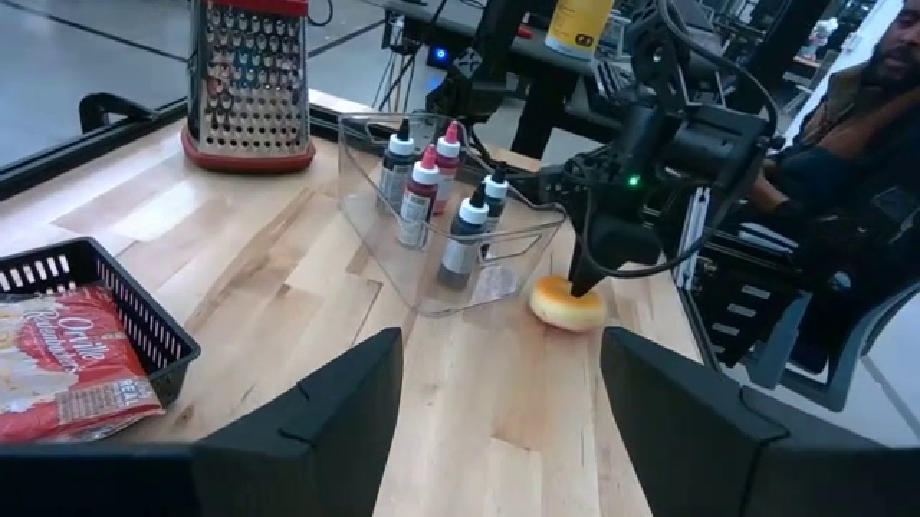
From the fingertips, the distance to the pale round bun near [568, 305] comes to 0.393m.
